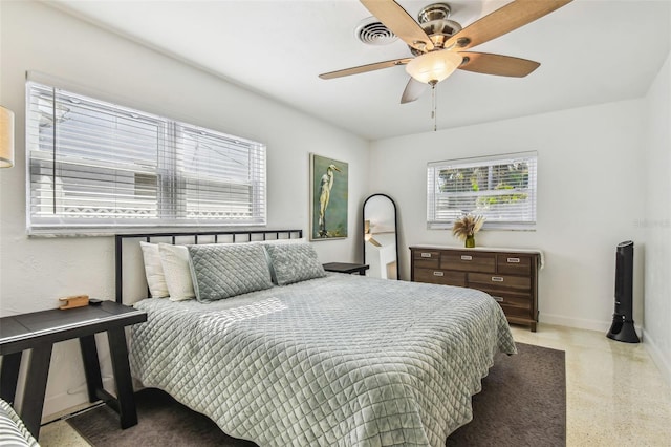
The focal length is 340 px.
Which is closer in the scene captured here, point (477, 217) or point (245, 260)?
point (245, 260)

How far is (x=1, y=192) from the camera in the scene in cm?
185

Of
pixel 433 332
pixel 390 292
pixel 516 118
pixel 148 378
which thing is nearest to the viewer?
pixel 433 332

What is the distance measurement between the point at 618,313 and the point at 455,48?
314cm

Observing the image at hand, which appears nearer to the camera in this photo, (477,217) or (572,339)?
(572,339)

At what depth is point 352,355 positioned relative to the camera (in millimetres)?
1371

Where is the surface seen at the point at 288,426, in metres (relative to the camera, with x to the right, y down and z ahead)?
(-0.19, 0.83, 1.41)

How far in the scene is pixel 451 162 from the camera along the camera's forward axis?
4.56 metres

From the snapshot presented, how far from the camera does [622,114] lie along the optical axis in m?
3.52

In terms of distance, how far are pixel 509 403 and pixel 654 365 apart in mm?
1573

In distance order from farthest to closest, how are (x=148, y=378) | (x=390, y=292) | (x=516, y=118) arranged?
(x=516, y=118) → (x=390, y=292) → (x=148, y=378)

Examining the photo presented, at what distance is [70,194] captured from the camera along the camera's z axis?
2.13 m

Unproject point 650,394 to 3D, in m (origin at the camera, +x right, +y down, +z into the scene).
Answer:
(2.11, 1.14, 2.31)

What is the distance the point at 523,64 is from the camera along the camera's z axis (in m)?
2.02

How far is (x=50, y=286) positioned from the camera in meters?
2.03

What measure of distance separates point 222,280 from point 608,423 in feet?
8.21

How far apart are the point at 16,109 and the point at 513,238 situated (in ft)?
15.0

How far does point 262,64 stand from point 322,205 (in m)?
1.86

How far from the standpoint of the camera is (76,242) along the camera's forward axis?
2.13 metres

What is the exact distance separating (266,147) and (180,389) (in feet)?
7.56

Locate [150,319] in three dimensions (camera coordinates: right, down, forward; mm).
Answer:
(-1144, 593, 2131)

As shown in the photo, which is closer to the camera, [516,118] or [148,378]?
[148,378]

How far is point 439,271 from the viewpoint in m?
4.16
